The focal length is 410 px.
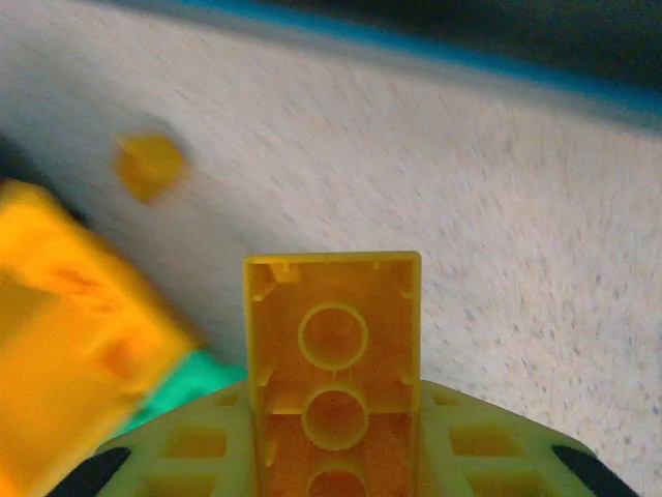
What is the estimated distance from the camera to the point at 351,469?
70 millimetres

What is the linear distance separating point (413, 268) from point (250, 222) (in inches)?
8.56

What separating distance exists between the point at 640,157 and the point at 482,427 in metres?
0.302

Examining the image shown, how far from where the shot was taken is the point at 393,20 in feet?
0.987

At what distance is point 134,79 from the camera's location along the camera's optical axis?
296mm

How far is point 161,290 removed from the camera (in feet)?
0.878

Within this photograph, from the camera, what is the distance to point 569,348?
0.258 m

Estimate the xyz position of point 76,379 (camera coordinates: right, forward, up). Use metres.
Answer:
(-0.162, 0.253, -0.080)

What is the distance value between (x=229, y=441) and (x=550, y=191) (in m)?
0.280

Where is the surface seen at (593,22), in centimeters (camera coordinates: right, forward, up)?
(16.8, 25.8, 14.8)

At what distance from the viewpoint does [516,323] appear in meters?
0.261

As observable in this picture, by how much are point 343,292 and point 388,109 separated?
0.807 feet

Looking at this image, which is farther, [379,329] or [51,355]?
[51,355]

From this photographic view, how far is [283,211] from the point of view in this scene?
10.89 inches

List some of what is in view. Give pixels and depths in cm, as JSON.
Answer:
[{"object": "yellow brick", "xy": [332, 342], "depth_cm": 7.4}]

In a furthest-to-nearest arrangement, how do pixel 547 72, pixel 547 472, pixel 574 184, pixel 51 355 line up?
1. pixel 547 72
2. pixel 574 184
3. pixel 51 355
4. pixel 547 472

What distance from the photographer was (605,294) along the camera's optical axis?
264 millimetres

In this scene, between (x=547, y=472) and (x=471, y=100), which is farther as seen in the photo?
(x=471, y=100)
